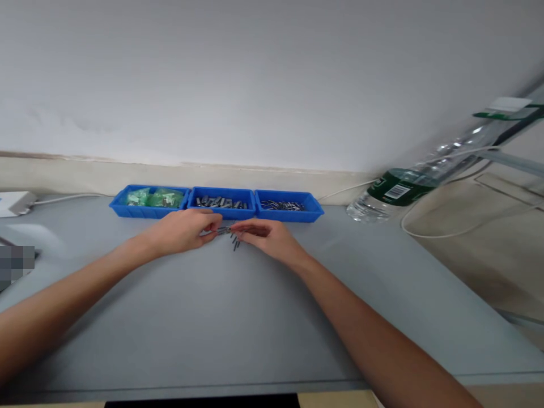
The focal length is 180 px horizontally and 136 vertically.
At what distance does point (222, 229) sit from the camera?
364mm

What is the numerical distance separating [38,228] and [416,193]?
0.83 metres

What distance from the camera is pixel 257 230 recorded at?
1.172 feet

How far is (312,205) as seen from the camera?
469mm

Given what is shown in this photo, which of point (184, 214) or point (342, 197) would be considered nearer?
point (184, 214)

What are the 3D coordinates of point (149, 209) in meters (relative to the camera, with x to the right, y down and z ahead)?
(-0.253, 0.017, 0.325)

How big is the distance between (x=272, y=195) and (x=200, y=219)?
0.802 ft

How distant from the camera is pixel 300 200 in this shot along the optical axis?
499 millimetres

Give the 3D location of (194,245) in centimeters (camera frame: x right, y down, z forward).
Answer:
(-11.3, 8.2, 24.4)

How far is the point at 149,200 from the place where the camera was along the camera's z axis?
12.93 inches

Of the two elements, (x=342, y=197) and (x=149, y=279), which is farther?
(x=342, y=197)

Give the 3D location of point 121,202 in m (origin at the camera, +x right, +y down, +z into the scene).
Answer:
(-0.316, -0.003, 0.317)

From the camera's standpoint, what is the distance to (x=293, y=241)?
311 millimetres

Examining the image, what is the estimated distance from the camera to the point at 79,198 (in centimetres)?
33.6

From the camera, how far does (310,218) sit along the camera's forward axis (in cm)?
44.2

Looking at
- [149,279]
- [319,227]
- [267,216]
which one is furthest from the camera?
[319,227]

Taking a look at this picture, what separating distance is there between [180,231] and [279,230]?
0.16 metres

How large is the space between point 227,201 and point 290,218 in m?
0.16

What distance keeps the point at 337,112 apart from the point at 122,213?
1188 mm

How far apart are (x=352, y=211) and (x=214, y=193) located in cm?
36.9

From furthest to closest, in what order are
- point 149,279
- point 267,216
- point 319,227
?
point 319,227 > point 267,216 > point 149,279

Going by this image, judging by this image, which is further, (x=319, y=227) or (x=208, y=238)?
(x=319, y=227)

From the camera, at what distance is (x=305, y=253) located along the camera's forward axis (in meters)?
0.29
